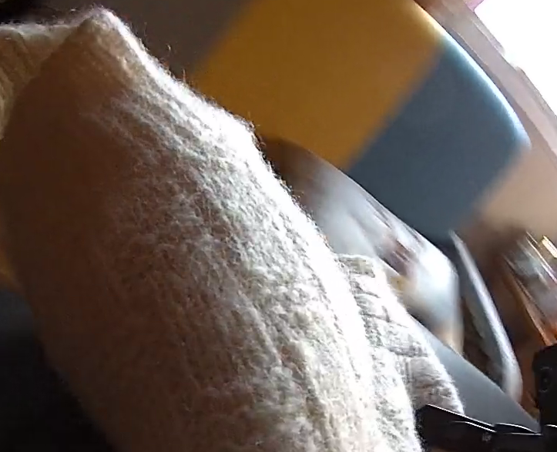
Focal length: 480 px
Relative to the spot at (x=88, y=83), the spot at (x=461, y=73) is further back by 0.936 m.
The depth of the spot at (x=494, y=90) is 1.097 m.
Relative to the camera, the spot at (x=390, y=216) sits at a depth of 1.042 m.
The z-distance from the camera to the spot at (x=342, y=37) is 0.966 m.
